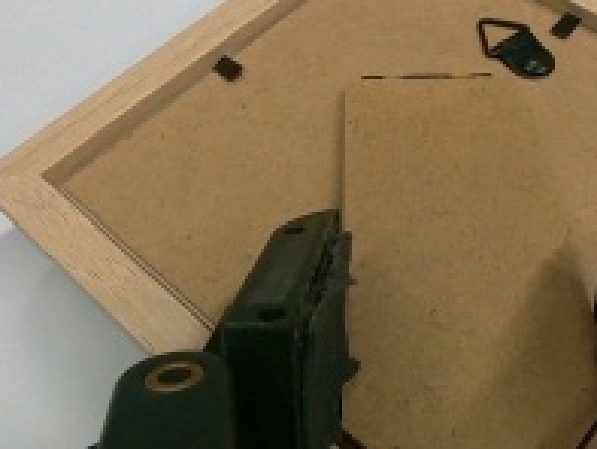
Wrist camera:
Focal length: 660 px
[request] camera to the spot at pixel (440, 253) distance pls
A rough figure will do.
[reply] 10 cm
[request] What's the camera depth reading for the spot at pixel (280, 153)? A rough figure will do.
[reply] 12 cm
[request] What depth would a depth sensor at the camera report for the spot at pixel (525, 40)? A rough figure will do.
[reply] 13 cm
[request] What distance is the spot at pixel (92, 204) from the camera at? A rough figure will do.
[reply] 12 cm
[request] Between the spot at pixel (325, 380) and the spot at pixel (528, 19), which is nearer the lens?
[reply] The spot at pixel (325, 380)
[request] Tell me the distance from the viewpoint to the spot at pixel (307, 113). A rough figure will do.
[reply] 13 cm
